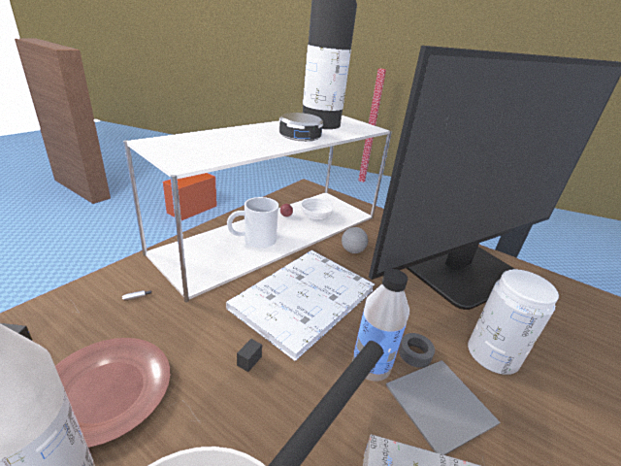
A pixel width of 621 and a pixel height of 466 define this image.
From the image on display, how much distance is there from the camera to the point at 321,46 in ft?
2.277

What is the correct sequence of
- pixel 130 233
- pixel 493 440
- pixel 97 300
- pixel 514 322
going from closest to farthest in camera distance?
1. pixel 493 440
2. pixel 514 322
3. pixel 97 300
4. pixel 130 233

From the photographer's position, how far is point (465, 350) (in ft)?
1.886

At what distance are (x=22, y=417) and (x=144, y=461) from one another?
0.190 metres

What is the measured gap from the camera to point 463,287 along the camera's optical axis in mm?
701

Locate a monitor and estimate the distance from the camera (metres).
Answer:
(483, 160), 0.588 metres

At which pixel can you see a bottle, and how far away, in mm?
[384,321], 452 mm

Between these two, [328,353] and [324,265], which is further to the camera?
[324,265]

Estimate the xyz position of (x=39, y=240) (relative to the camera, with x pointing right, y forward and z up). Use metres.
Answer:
(-1.717, 2.274, -0.046)

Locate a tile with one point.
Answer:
(441, 407)

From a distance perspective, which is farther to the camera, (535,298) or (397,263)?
(397,263)

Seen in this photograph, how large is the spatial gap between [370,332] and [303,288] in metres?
0.195

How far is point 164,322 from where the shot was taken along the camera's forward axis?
564 millimetres

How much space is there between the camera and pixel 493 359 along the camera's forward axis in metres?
0.529

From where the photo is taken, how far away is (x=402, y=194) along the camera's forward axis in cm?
52.1

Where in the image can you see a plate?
(114,385)

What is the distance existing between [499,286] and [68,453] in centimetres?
52.6

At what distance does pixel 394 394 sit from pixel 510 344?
18.0cm

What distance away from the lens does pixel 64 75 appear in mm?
2266

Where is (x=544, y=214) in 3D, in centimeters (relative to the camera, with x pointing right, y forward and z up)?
(54.0, 82.8, 4.4)

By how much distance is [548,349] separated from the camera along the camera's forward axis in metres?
0.596
